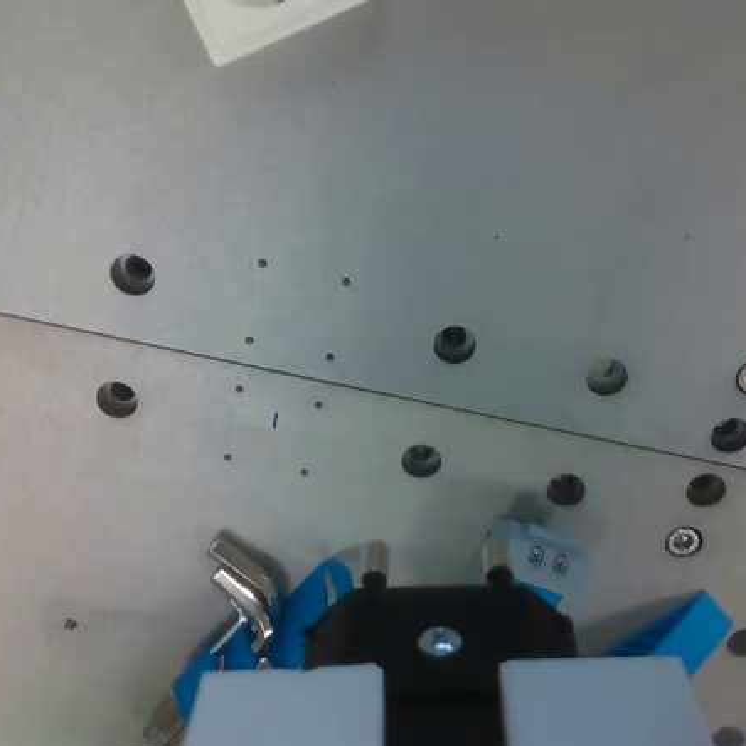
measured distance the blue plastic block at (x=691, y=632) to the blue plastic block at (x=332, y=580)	7 inches
